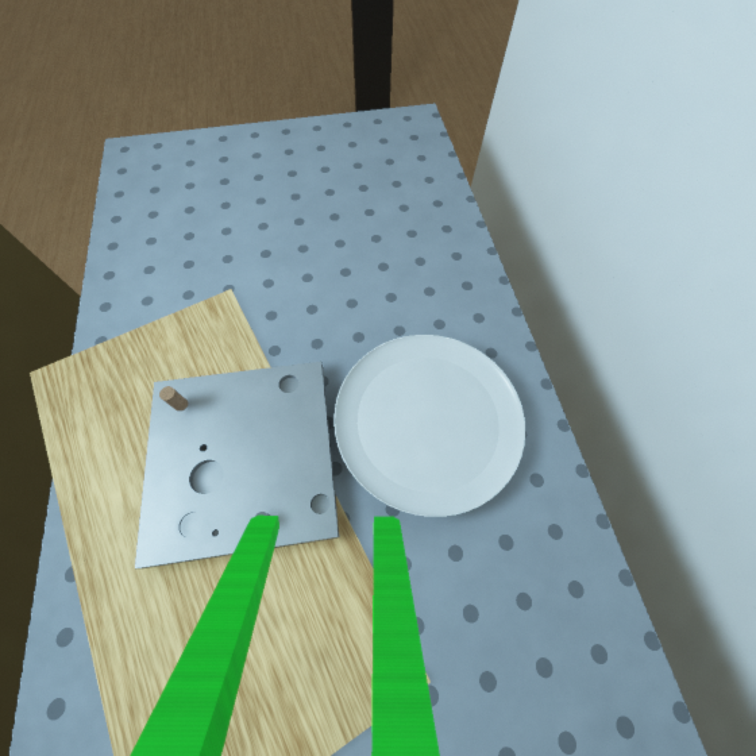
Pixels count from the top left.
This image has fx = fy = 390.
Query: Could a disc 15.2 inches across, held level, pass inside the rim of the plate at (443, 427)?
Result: No
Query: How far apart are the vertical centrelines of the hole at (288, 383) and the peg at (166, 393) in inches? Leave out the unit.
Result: 5.0
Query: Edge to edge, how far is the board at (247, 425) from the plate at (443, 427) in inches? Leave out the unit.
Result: 0.3
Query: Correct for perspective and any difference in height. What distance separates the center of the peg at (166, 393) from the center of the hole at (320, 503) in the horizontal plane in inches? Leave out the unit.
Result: 8.0
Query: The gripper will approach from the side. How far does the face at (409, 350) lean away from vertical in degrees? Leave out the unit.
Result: 69
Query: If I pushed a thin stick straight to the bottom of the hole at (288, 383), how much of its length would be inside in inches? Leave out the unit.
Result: 0.3
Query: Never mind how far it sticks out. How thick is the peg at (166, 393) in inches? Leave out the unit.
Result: 0.7
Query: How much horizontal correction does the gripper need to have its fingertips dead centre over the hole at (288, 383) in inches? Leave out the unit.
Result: 8.1
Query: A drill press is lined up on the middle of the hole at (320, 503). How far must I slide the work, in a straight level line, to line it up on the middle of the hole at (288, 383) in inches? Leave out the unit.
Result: 5.8
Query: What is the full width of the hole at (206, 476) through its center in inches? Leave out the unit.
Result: 1.4
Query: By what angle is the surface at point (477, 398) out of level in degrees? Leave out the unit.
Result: 0
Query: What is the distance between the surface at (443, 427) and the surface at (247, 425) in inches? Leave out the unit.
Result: 9.0
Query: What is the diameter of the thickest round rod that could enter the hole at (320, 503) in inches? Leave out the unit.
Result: 0.8
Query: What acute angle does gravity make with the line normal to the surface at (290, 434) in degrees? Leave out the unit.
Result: 0
